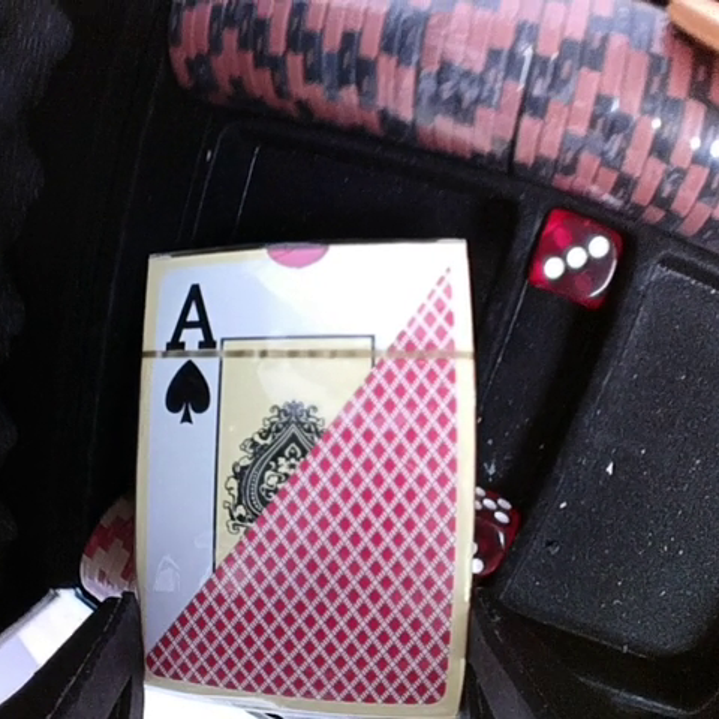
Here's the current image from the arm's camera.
In the tool frame, the red die at (495, 517) is offset from the fingertips by 44 millimetres to the right, 9 millimetres up and 18 millimetres forward.
